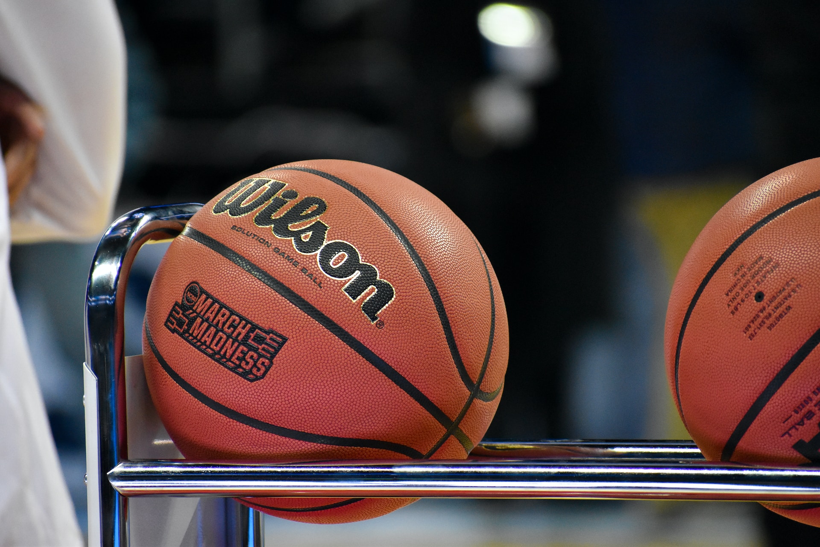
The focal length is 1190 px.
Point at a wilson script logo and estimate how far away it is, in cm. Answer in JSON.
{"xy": [309, 237], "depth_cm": 79.4}
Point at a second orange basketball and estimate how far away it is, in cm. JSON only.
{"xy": [326, 327], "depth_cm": 77.3}
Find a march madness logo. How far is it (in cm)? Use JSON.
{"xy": [224, 334], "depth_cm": 78.3}
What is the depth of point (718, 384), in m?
0.756
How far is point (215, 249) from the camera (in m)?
0.809
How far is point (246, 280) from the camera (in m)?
0.790
